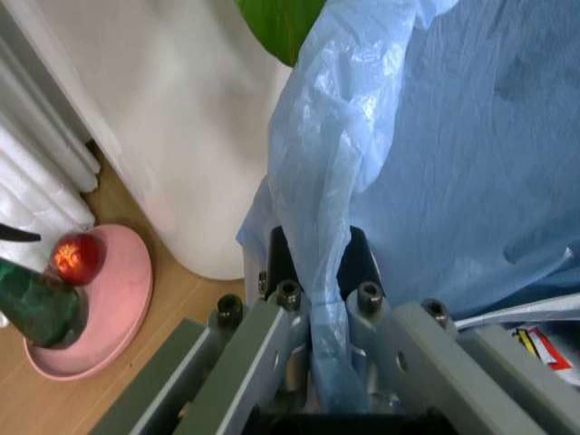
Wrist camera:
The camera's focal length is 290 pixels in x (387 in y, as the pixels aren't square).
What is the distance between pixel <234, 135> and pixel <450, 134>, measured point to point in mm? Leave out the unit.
204
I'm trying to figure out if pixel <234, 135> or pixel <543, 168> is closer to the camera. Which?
pixel <543, 168>
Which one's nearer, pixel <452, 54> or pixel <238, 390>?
pixel <238, 390>
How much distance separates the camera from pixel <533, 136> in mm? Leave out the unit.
173
